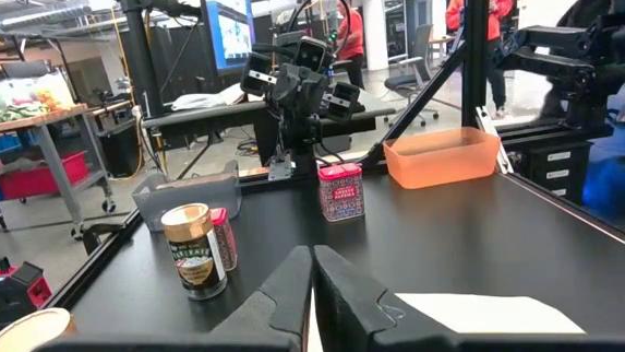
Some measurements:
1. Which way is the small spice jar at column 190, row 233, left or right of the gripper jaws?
left
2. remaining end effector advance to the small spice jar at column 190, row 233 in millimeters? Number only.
281
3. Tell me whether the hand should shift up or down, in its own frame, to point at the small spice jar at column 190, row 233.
down
